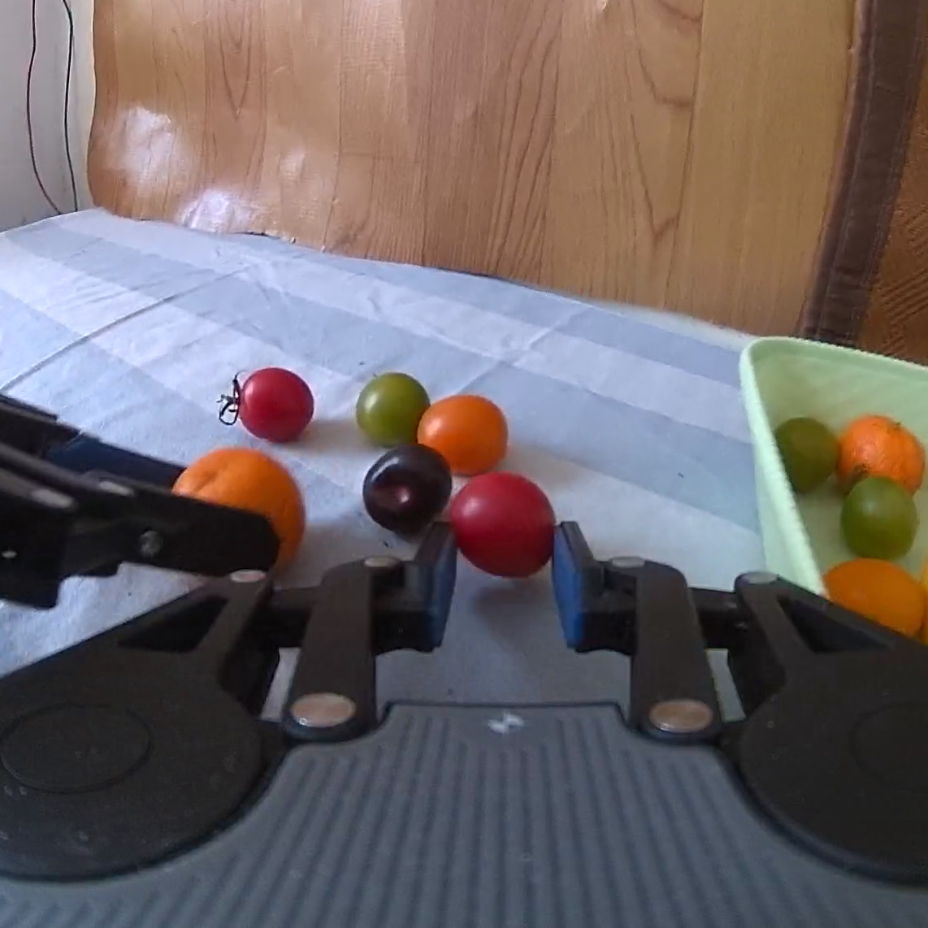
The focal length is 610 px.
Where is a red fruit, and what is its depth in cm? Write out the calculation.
Location: (504, 518)
Opposite edges: (502, 471), (502, 576)
Span in pixels = 576 - 471 = 105 px
True span ≈ 2.6 cm
Distance = focal length * true span / span in pixels = 610 * 2.6 / 105 = 15.1 cm
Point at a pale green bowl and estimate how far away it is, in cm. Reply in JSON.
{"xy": [788, 375], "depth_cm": 22.1}
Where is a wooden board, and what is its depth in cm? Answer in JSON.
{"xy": [585, 82], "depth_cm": 34.6}
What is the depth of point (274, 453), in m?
0.220
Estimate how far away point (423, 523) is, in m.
0.181
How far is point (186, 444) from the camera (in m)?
0.219
